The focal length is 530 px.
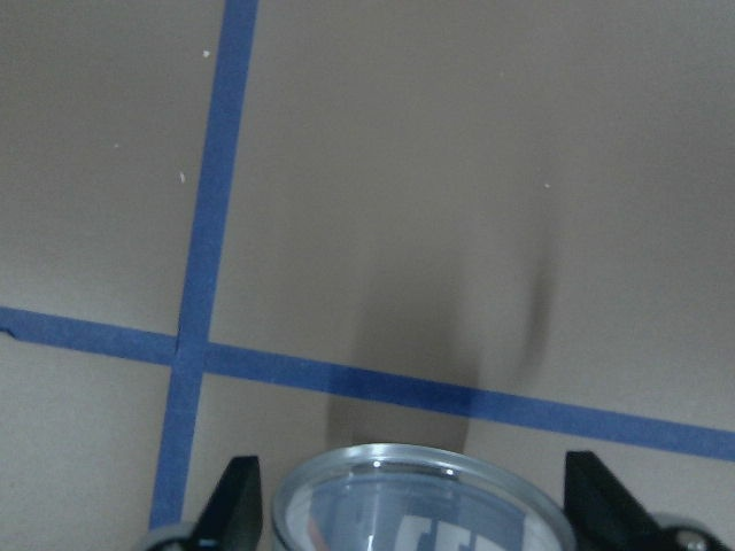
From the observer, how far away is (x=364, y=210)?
172mm

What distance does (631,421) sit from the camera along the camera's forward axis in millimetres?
179

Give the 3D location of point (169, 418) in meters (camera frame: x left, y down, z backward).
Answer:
(0.065, 0.046, -0.174)

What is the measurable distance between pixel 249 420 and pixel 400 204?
86 millimetres

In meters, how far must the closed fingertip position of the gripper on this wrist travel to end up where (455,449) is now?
0.024

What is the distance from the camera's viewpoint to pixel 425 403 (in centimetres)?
17.7

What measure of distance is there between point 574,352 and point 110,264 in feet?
0.506

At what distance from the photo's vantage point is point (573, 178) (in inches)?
6.83

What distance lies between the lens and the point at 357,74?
170 millimetres

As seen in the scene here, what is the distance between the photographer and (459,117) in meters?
0.171

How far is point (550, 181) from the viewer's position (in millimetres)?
173

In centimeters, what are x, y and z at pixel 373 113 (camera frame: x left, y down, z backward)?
(-0.2, -5.3, -17.1)

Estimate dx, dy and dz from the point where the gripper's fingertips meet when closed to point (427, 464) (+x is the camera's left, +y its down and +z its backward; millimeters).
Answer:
(-7, 3, -12)

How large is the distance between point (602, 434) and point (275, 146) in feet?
0.473

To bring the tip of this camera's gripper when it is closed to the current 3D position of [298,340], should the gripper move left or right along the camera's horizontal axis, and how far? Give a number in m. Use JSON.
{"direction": "left", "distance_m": 0.035}

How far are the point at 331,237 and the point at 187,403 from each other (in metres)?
0.072

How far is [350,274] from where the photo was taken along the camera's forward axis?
0.173 m

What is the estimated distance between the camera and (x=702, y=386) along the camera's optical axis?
179 millimetres

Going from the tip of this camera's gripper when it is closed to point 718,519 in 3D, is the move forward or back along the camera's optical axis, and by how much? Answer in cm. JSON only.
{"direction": "forward", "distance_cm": 2.1}

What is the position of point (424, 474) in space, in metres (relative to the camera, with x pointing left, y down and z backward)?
(-0.018, 0.063, -0.171)

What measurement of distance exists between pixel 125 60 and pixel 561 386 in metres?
0.175

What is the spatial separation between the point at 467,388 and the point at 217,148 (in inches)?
4.43
